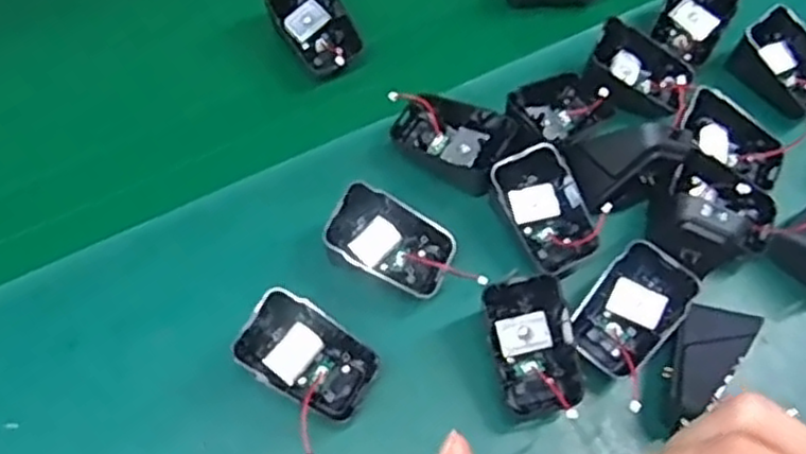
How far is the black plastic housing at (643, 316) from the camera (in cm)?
41.2
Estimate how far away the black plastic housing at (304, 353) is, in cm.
39.2
